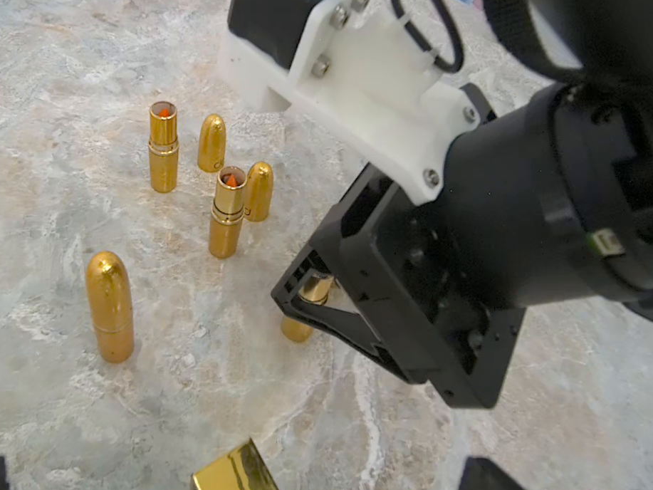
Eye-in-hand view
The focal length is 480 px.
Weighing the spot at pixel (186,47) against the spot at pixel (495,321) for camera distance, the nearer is the spot at pixel (495,321).
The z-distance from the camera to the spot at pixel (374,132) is 156 millimeters.
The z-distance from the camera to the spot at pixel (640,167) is 126 millimeters.
